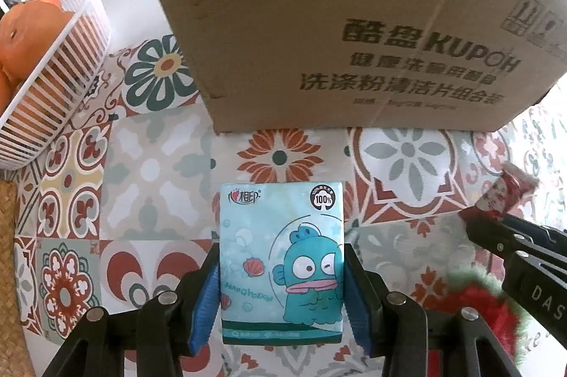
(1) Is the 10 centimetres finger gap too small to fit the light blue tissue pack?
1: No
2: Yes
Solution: 1
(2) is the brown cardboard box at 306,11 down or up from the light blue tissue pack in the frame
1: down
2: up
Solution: 2
